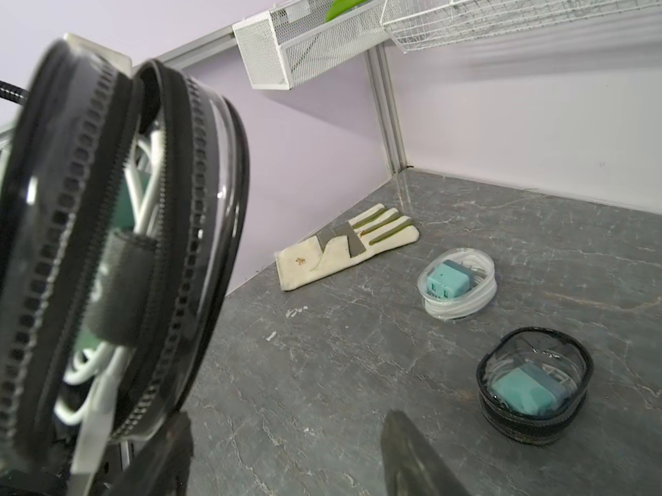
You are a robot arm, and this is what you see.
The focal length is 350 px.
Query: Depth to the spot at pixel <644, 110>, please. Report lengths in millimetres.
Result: Around 490 mm.
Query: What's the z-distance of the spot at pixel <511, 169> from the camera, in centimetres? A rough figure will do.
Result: 67 cm or so.
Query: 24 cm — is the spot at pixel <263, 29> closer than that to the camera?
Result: No
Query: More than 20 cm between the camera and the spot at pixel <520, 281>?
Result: Yes
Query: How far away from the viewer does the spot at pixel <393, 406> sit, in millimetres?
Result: Close to 400 mm.
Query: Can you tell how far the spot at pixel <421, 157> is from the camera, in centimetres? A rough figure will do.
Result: It's roughly 82 cm from the lens.
